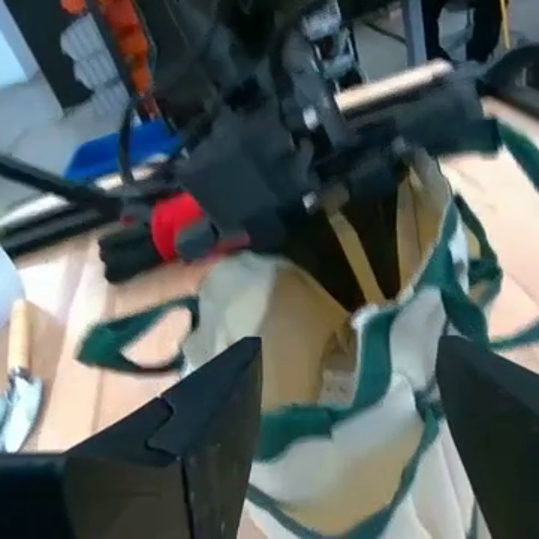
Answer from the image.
To line up with the wooden handle near x=18, y=346, should the gripper sidestep left or right?
1. left
2. right
1. left
Holding the camera still, in which sideways direction must the trowel near x=11, y=406 be moved to be centred in the image?
1. left
2. right
2. right
Is the gripper's fingertip position past the wooden handle near x=18, y=346 after moving 14 centimeters forward?
1. Yes
2. No
2. No
